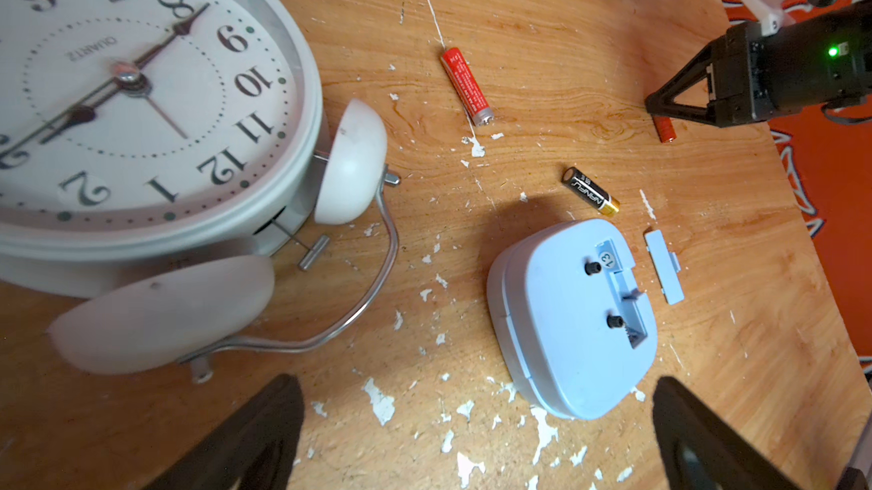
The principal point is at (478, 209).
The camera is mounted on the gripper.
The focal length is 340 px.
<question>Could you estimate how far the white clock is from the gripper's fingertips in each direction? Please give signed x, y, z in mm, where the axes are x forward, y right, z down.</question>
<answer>(7, -98, -73)</answer>
